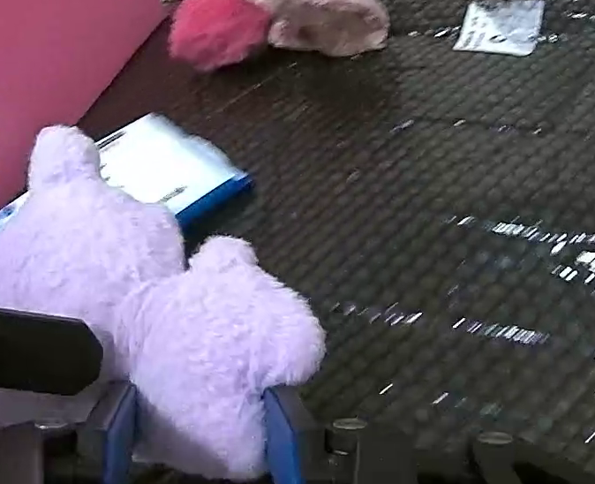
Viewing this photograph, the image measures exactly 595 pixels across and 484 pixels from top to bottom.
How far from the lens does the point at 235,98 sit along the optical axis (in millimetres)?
336

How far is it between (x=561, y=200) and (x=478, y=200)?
3.3 centimetres

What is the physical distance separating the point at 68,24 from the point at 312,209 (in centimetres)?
19.6

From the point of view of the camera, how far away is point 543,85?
0.277 metres

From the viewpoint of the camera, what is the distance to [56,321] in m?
0.137

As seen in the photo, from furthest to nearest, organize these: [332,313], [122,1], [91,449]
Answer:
[122,1] > [332,313] > [91,449]

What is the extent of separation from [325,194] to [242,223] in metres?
0.036

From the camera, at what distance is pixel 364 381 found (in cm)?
20.4

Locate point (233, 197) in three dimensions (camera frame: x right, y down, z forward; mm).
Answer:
(-27, -19, 281)

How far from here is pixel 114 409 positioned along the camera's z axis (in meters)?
0.122

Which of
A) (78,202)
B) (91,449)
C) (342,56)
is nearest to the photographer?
(91,449)

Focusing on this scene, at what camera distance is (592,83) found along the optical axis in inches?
10.65

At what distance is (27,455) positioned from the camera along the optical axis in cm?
8.3

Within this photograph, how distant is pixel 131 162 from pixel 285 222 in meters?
0.083

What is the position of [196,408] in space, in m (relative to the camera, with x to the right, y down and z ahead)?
(-0.021, 0.036, 0.138)

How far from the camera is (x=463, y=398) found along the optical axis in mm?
192

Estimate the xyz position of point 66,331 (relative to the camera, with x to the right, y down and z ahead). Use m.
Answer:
(-0.051, 0.020, 0.138)

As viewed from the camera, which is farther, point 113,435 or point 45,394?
point 45,394

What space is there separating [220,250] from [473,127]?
0.150 m

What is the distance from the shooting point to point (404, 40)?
33.0 centimetres

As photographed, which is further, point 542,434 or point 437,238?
point 437,238

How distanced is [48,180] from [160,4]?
27.6 cm

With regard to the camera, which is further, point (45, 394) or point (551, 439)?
point (551, 439)
